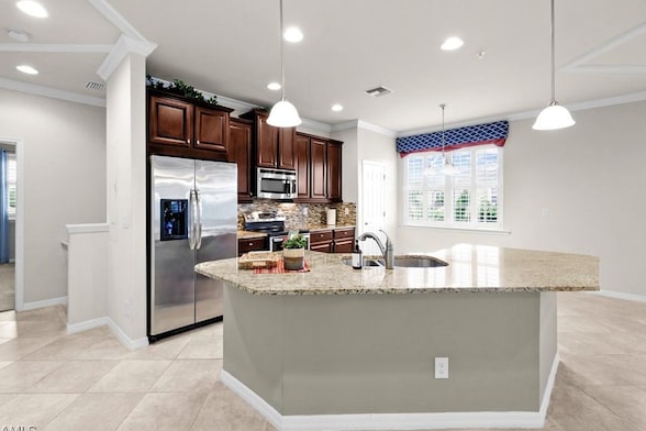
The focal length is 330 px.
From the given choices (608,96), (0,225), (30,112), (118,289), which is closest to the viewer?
(118,289)

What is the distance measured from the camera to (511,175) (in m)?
5.47

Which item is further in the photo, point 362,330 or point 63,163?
point 63,163

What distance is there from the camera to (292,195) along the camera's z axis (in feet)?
16.4

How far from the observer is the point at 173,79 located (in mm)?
3681

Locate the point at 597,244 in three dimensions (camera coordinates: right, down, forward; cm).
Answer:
(382, 40, 476)

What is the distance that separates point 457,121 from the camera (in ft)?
19.1

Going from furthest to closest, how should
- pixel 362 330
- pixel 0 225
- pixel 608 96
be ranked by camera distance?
pixel 0 225 > pixel 608 96 > pixel 362 330

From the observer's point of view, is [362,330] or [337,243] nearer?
[362,330]

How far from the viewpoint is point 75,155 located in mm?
4130

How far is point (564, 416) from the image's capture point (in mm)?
2086

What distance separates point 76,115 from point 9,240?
4356 millimetres

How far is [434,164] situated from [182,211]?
4.78 metres

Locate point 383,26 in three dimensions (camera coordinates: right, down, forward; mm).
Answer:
(493, -1539, 2684)

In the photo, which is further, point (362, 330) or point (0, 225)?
point (0, 225)

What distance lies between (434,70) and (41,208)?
16.1 feet

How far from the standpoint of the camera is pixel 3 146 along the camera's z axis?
6296 mm

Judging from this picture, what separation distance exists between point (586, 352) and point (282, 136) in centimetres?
416

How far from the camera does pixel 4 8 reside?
2.30m

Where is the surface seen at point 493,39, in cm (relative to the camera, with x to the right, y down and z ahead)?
(149, -154, 291)

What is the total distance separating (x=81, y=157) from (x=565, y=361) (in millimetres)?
5664

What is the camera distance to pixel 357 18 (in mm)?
2547

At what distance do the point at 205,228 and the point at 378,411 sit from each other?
232 cm
